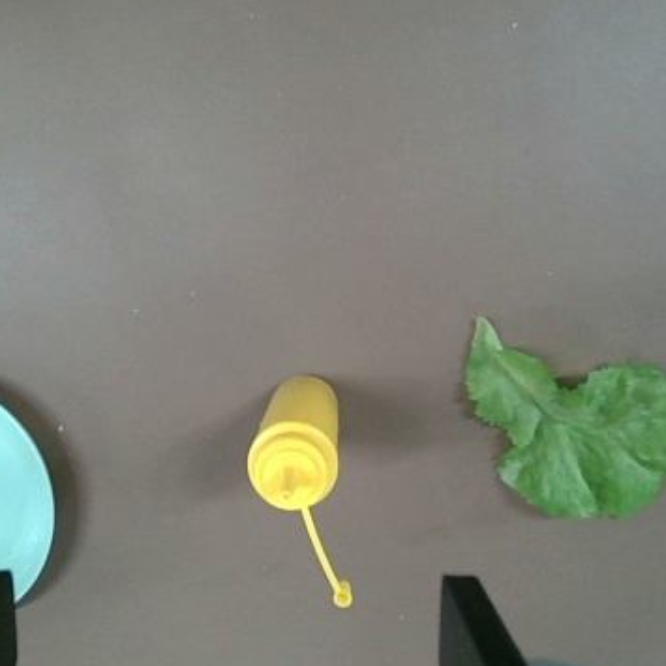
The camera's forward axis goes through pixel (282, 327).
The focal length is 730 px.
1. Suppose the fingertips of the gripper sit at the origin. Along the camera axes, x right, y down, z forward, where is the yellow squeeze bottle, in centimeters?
1.6, 0.5, 20.2
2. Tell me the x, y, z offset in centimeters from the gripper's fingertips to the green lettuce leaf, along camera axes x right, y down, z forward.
22.3, 2.1, 33.2
